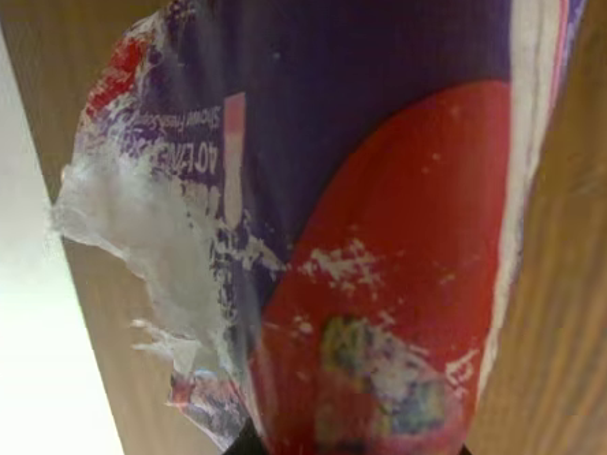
* **point (23, 48) or point (520, 398) in front:** point (520, 398)
* **camera distance point (56, 256) minus point (58, 10):** 0.129 m
* **point (23, 48) to point (58, 10) straight line:** 0.068 m
